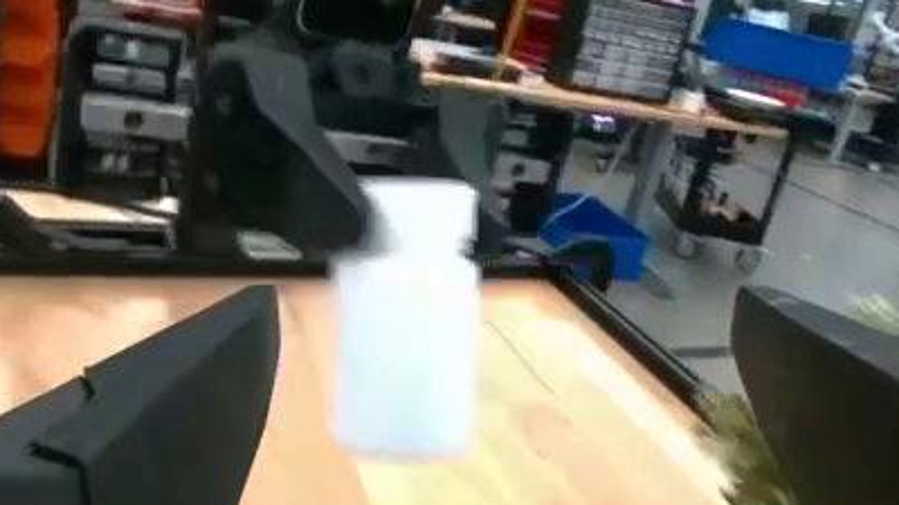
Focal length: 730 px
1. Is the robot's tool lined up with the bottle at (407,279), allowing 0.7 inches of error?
No.
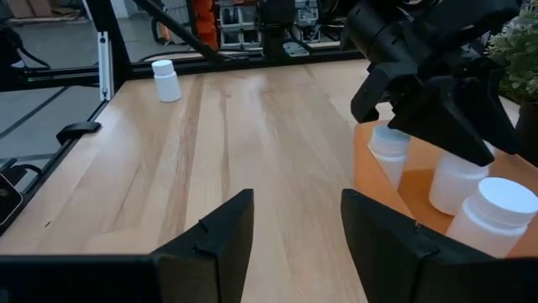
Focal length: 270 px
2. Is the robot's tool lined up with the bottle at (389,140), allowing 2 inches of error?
No.
